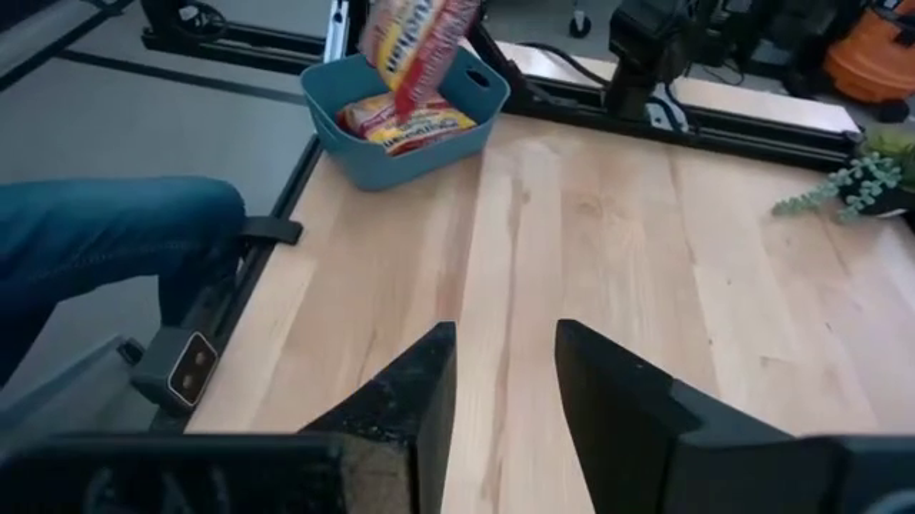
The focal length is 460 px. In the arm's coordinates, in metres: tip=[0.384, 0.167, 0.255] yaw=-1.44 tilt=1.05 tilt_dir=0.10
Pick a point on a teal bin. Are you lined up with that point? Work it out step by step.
Teal bin: pixel (408, 136)
Spot straight below the gripper: below the picture
Error right in the picture: about -0.054 m
Error up in the picture: about 0.349 m
Picture right, in the arm's axes = (cos(yaw), sin(yaw)) = (cos(-1.44), sin(-1.44)) = (0.130, -0.991)
Picture up, in the arm's axes = (-sin(yaw), cos(yaw)) = (0.991, 0.130)
Move = error right * picture right + error up * picture up = -0.054 * (0.130, -0.991) + 0.349 * (0.991, 0.130) = (0.339, 0.099) m
New position = tip + move = (0.384, 0.167) + (0.339, 0.099) = (0.723, 0.266) m
Length of the move = sqrt(0.339^2 + 0.099^2) = 0.353 m
Lined up (within 0.02 m)? 0.353 >= 0.02, so no
